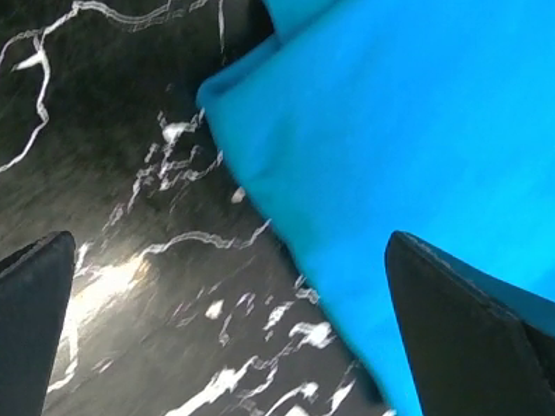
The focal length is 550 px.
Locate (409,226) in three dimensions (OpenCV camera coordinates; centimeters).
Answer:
(5.2, 0.7, 22.4)

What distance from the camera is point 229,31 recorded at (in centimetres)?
18.9

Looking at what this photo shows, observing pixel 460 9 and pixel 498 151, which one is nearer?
pixel 460 9

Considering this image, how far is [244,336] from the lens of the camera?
0.778 ft

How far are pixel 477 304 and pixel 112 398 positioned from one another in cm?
16.5

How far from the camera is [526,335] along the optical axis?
85 millimetres

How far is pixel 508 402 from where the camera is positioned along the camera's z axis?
0.090 metres

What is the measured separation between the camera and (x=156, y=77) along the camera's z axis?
0.599 ft

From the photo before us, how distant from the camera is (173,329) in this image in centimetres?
21.9

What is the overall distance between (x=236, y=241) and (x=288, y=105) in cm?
6.3

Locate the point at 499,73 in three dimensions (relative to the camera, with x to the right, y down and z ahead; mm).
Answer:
(88, -54, 223)

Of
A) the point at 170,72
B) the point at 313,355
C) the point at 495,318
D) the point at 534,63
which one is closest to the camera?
the point at 495,318

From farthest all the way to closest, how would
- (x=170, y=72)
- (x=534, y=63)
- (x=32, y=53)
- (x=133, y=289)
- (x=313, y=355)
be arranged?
1. (x=313, y=355)
2. (x=534, y=63)
3. (x=133, y=289)
4. (x=170, y=72)
5. (x=32, y=53)

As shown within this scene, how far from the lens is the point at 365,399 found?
286 millimetres

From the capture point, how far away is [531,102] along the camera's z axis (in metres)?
0.238

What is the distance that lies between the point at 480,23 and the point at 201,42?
107 mm

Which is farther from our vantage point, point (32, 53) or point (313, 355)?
point (313, 355)

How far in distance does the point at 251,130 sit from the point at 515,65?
11.9 centimetres

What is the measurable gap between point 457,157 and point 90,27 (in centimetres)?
14.8

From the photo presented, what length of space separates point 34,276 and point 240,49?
0.111 meters

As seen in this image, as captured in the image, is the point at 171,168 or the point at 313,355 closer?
the point at 171,168

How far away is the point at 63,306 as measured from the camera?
14.0cm

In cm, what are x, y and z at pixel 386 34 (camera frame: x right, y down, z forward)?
(3.8, -6.1, 19.2)
